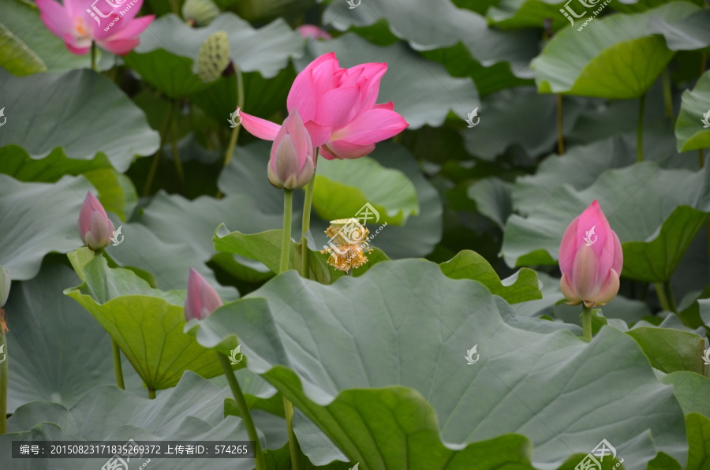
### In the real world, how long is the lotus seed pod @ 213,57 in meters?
Roughly 0.095 meters.

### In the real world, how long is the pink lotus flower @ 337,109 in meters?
Roughly 0.180 meters.

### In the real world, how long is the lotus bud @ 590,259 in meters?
Roughly 0.118 meters.

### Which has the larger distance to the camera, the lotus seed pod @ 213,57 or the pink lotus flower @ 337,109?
The lotus seed pod lies farther out.

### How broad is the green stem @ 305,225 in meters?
I'd put it at 0.011 meters.

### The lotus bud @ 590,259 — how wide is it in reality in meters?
Looks like 0.071 meters.

